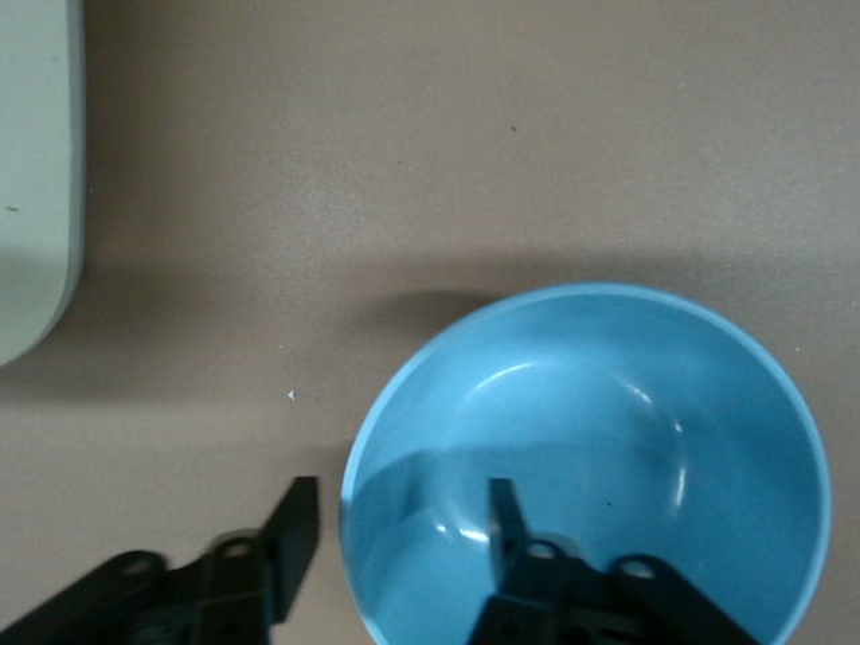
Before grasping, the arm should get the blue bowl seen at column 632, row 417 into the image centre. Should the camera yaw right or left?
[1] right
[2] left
[1]
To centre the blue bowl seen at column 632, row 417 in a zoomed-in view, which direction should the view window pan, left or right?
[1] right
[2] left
[1]
